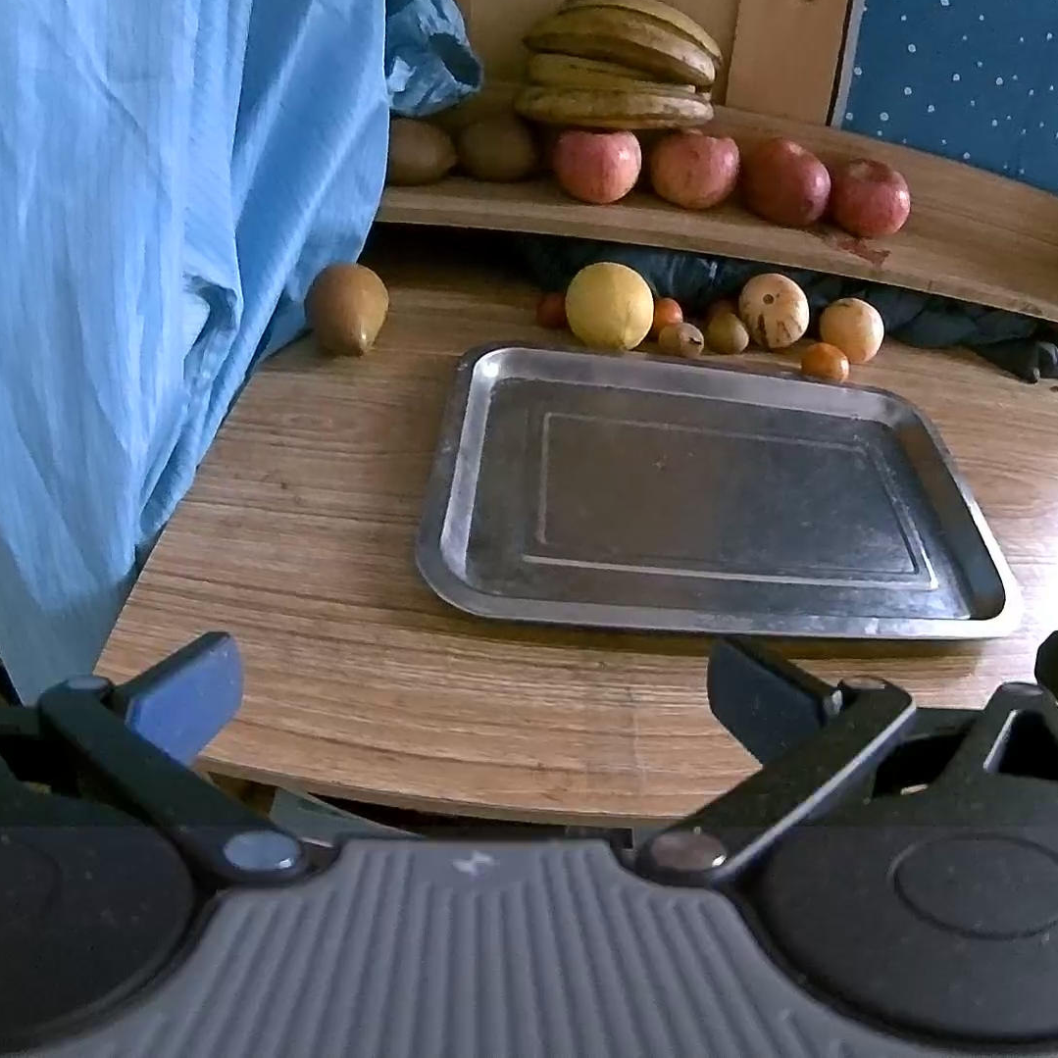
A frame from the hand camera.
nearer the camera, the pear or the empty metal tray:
The empty metal tray
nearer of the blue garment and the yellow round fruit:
The blue garment
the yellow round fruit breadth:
5.6 cm
